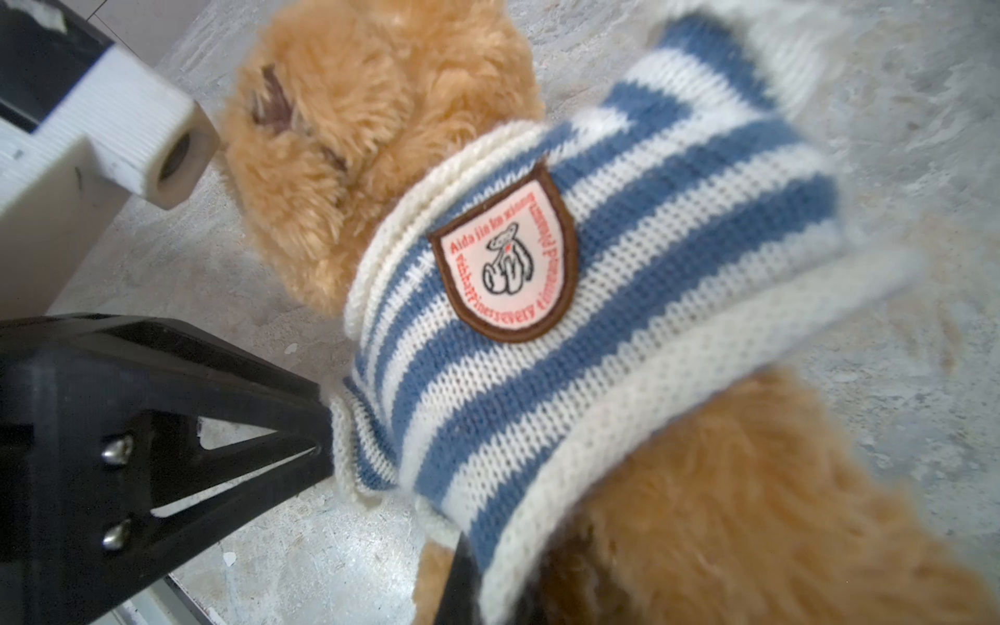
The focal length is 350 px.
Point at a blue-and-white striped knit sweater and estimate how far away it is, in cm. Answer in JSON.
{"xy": [720, 267], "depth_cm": 5.9}
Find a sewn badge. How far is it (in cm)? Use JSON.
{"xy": [505, 250], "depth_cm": 7.6}
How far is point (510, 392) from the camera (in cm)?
7.2
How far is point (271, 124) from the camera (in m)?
0.099
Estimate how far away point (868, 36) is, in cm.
20.0
